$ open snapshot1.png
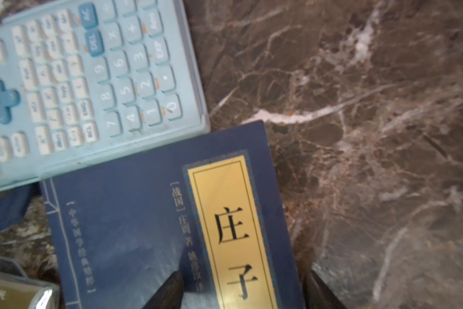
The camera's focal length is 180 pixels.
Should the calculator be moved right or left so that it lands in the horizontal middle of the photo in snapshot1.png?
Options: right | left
right
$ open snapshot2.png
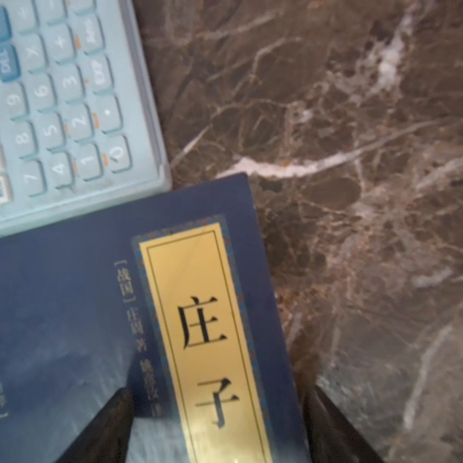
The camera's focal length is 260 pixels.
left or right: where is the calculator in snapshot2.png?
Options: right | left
left
